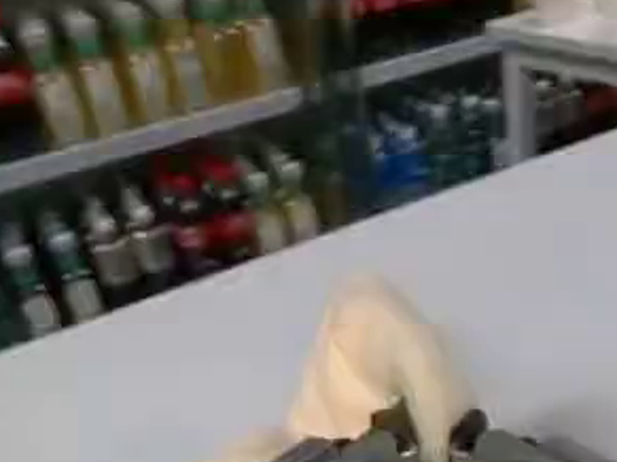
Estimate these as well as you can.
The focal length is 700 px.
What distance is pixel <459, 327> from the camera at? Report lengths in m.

~0.430 metres

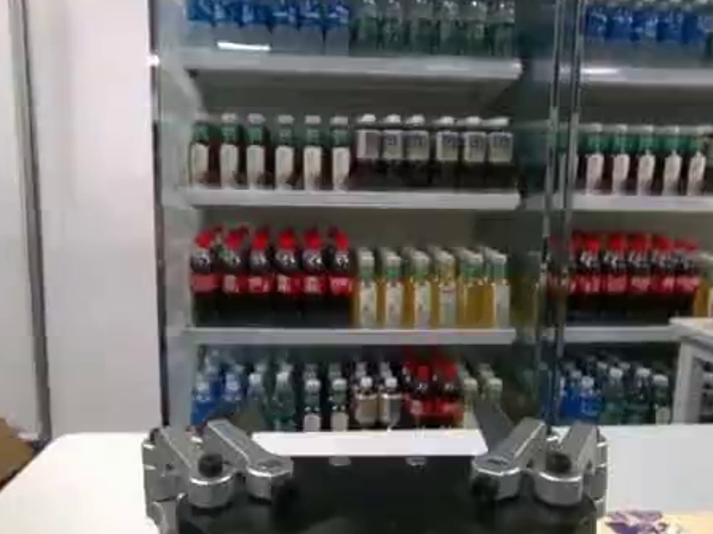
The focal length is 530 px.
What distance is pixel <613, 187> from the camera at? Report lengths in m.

~1.477 metres

